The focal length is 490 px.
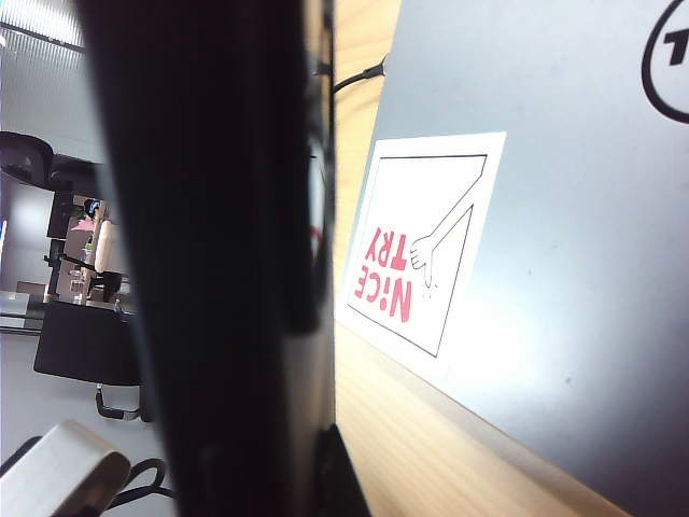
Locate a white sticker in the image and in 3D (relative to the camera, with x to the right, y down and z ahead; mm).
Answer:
[425, 248], at (31, -4, 200)

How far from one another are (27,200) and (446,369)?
16.472ft

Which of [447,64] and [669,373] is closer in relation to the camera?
[669,373]

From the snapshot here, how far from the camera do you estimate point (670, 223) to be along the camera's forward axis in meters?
0.12

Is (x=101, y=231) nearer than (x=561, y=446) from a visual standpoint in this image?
No

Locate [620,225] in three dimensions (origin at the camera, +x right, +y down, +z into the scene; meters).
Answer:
(0.070, -0.008, 0.128)

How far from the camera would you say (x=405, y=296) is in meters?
0.21

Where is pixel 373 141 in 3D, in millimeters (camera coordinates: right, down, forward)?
(12, -60, 255)

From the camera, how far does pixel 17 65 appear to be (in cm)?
396.0

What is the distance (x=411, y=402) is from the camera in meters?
0.23

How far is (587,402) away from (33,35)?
16.288ft

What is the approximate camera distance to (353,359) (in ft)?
0.91

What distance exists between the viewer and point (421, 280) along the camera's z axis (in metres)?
0.20

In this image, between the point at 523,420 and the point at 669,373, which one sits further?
the point at 523,420

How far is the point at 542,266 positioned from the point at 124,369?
2.82 meters

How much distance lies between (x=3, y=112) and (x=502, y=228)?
499.1 centimetres

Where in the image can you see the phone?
(216, 260)

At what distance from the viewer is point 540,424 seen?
14.1cm

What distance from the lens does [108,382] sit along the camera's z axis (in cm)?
256.7
